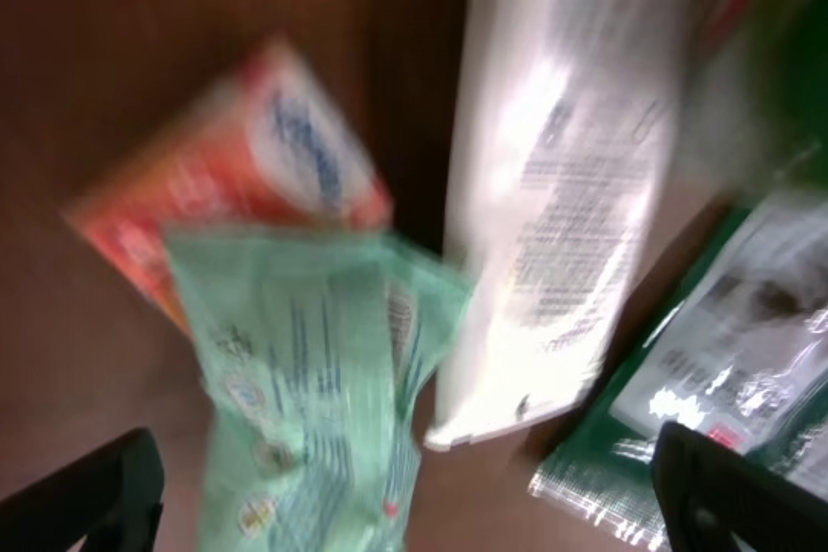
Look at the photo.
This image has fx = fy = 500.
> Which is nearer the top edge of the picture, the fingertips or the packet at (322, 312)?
The packet at (322, 312)
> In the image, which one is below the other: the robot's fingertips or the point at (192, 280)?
The robot's fingertips
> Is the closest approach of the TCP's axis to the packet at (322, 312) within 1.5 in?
Yes
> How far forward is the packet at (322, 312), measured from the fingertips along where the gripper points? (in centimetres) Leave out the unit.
4.3
